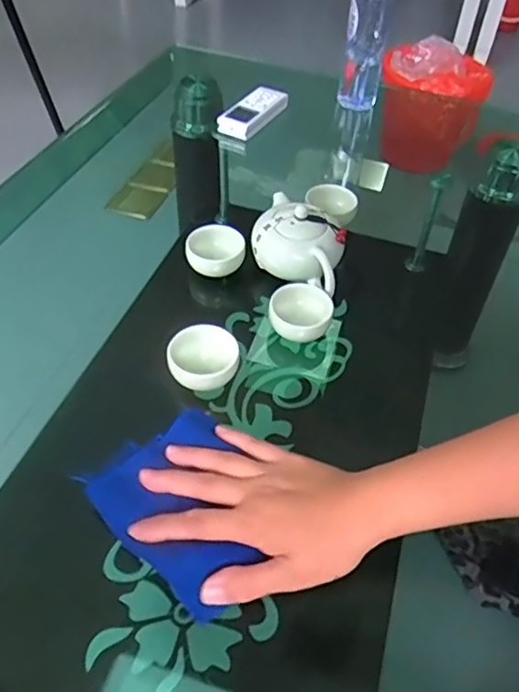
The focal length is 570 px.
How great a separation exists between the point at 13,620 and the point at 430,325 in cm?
78.0

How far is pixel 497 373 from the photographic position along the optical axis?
162.9 cm

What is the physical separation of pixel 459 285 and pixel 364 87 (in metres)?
0.359

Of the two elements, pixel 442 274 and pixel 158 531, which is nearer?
pixel 158 531

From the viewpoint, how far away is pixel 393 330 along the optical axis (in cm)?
106.1

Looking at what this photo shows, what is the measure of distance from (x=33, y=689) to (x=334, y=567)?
363mm

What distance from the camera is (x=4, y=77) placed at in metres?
2.097

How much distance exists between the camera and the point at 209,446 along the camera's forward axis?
43.4cm

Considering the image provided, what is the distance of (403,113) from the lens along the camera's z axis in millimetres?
1497

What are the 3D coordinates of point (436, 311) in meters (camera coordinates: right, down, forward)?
(0.317, -0.062, 1.011)

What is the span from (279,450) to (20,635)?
13.42 inches

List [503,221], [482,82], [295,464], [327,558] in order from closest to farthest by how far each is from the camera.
1. [327,558]
2. [295,464]
3. [503,221]
4. [482,82]

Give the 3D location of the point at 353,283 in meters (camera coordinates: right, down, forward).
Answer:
(0.168, -0.113, 1.016)

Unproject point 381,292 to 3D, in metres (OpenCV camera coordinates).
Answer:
(0.219, -0.096, 1.013)

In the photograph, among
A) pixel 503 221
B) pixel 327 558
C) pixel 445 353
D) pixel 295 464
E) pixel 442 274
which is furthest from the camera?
pixel 445 353

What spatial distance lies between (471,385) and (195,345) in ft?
4.509

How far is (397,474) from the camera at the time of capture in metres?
0.379

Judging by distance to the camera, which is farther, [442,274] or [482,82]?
[482,82]

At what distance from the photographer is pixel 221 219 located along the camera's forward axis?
897 millimetres

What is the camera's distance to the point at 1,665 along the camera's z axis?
544mm

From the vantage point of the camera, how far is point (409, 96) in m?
1.406

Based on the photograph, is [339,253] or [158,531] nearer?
[158,531]

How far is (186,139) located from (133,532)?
71.3 cm
